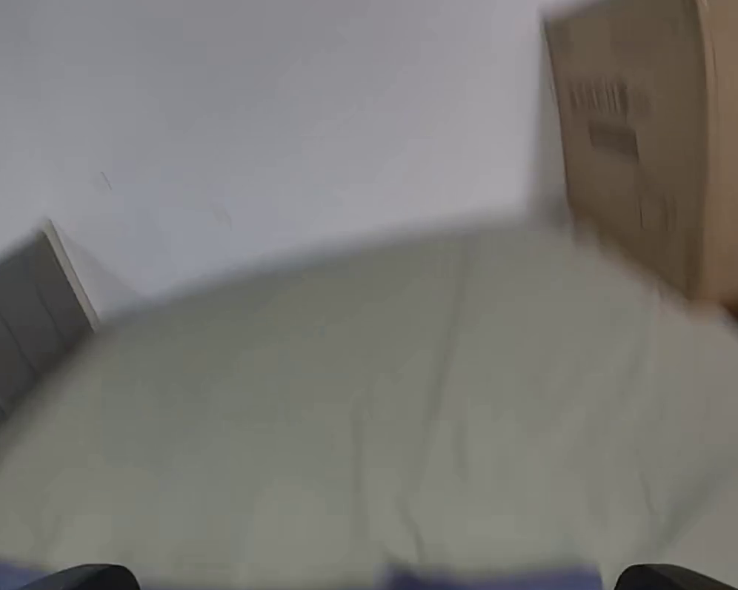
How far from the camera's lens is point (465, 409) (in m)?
0.46

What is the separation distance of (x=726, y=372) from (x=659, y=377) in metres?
0.10

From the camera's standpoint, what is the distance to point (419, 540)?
324 mm

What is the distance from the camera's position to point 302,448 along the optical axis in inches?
18.38

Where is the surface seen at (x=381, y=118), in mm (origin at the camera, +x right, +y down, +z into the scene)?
(31, -448, 1013)

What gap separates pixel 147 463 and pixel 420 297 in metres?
0.52

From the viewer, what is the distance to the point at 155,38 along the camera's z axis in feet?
2.99

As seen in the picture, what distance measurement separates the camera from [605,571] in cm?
25.1

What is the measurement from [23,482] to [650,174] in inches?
48.34

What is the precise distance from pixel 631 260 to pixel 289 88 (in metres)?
0.87

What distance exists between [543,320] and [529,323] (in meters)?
0.02

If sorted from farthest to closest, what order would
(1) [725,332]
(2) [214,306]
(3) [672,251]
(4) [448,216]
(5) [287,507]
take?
1. (4) [448,216]
2. (2) [214,306]
3. (3) [672,251]
4. (1) [725,332]
5. (5) [287,507]

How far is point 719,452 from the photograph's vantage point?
0.31m

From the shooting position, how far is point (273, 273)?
107.9 centimetres

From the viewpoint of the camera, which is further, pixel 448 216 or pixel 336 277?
pixel 448 216

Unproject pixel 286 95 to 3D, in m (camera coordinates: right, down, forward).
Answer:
(-0.204, -0.511, 0.991)

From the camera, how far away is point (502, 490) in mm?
352

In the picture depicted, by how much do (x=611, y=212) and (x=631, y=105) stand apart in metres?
0.26

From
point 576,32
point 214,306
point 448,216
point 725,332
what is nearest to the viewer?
point 725,332

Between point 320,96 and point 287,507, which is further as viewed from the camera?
point 320,96

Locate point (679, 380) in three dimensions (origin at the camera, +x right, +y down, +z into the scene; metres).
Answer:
(0.377, 0.086, 0.412)

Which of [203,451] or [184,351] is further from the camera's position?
[184,351]

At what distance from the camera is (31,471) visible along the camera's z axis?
558 mm
